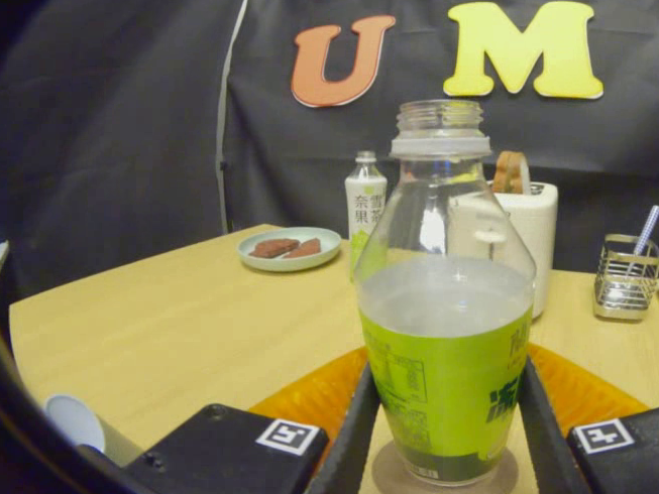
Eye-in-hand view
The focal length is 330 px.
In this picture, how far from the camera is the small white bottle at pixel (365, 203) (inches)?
17.3 in

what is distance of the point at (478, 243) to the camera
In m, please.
0.089 m

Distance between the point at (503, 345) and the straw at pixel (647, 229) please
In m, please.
0.474 m

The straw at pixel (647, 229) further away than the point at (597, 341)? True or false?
true

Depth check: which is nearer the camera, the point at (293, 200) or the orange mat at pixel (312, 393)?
the orange mat at pixel (312, 393)

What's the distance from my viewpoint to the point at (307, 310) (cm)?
42.7 cm

